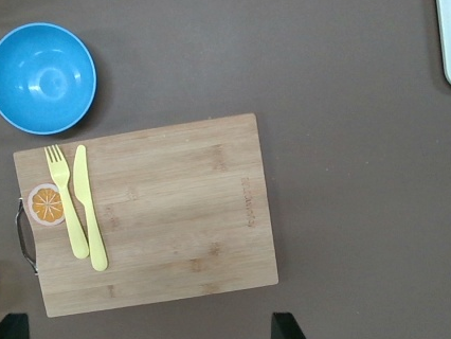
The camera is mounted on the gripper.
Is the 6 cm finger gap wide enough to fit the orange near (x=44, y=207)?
yes
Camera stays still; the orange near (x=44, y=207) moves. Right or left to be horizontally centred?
right
